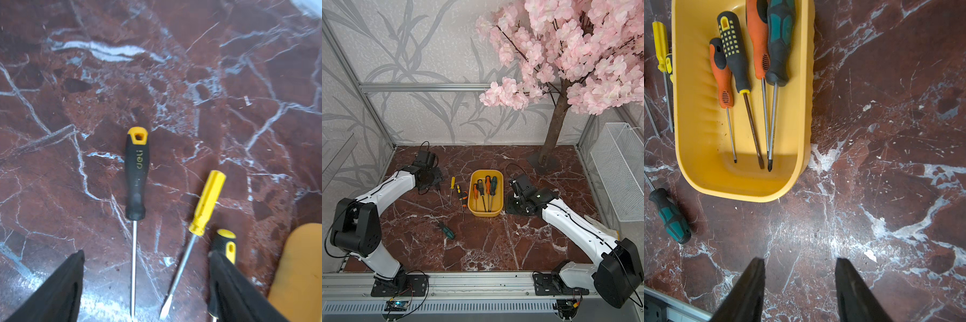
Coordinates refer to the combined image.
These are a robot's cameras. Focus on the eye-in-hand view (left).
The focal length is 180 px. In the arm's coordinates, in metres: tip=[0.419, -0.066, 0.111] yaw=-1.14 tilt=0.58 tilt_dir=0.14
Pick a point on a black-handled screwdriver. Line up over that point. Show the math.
Black-handled screwdriver: pixel (136, 181)
Where the gripper would land: (129, 221)
Gap right in the picture ≈ 0.005 m
Gap up in the picture ≈ 0.038 m
Picture right, in the arm's axes = (cos(yaw), sin(yaw)) = (cos(-1.14), sin(-1.14)) = (0.418, -0.909)
Picture up, in the arm's axes = (-sin(yaw), cos(yaw)) = (0.909, 0.418)
Move = gap right * picture right + gap up * picture up = 0.005 * (0.418, -0.909) + 0.038 * (0.909, 0.418) = (0.037, 0.011) m
New position = tip + move = (0.419, -0.066) + (0.037, 0.011) = (0.456, -0.055) m
Length of the move = sqrt(0.037^2 + 0.011^2) = 0.039 m
Lined up before the move (within 0.02 m)? 0.039 >= 0.02, so no
